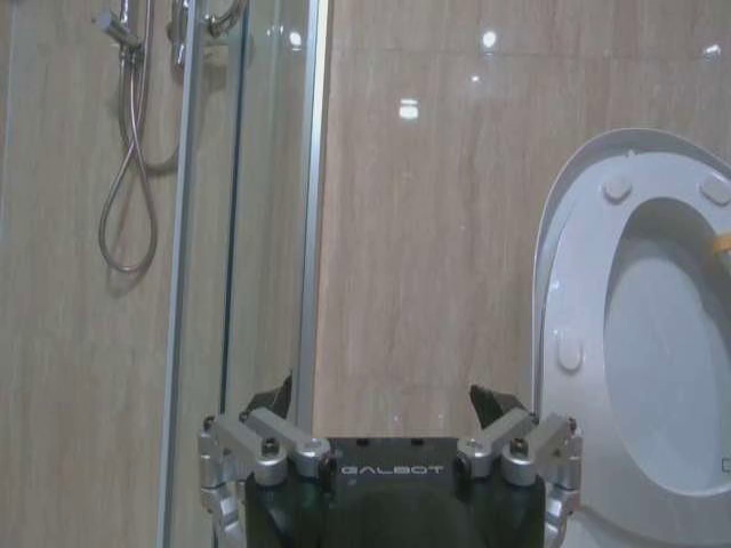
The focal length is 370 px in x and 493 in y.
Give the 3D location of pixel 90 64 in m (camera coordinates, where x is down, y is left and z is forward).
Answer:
(-0.426, 0.720, 0.965)

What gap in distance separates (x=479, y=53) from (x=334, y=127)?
36.8cm

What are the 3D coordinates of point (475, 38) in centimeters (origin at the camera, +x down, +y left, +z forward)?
(-43.2, -25.8, 87.2)

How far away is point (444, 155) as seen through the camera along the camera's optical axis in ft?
2.862

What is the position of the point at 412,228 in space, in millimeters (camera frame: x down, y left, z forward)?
(-92, -107, 870)

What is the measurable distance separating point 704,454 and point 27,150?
4.933ft

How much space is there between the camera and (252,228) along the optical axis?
22.76 inches

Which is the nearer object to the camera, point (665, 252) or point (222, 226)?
point (222, 226)

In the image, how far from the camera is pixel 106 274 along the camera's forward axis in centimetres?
92.1

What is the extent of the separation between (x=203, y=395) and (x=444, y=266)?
55.8 cm

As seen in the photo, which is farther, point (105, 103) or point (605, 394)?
point (105, 103)

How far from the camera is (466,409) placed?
32.30 inches

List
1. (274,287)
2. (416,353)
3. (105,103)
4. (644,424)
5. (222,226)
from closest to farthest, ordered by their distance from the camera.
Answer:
1. (222,226)
2. (644,424)
3. (274,287)
4. (416,353)
5. (105,103)

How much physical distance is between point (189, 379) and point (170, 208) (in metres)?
0.565

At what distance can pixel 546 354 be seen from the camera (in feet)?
1.616

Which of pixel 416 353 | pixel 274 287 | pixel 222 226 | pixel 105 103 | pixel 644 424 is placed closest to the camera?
pixel 222 226

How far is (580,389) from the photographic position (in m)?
0.477

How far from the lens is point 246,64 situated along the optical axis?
1.718ft

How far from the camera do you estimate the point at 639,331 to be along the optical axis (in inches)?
22.20

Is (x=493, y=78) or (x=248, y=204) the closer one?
(x=248, y=204)

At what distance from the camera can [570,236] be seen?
0.538 m

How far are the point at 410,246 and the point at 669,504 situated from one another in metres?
0.565

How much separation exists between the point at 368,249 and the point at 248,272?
1.174ft
